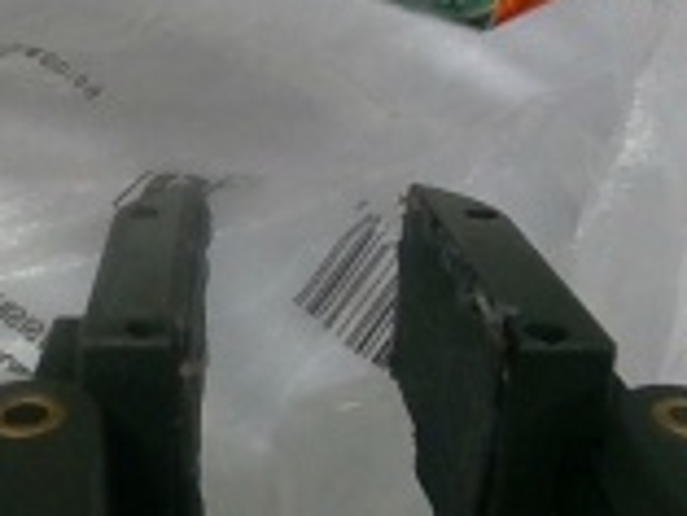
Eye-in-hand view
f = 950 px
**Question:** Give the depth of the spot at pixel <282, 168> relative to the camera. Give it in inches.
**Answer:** The depth is 6.9 inches.

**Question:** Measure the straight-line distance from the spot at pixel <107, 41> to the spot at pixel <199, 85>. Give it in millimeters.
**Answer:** Straight line: 20 millimeters.

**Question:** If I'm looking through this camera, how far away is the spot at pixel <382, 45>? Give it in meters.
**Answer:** About 0.191 meters from the camera.

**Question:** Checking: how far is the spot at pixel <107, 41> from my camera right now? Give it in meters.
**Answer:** Roughly 0.178 meters from the viewpoint.

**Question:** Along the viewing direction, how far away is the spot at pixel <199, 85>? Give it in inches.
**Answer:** 7.1 inches from the camera.

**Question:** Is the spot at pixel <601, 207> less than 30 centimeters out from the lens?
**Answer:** Yep.

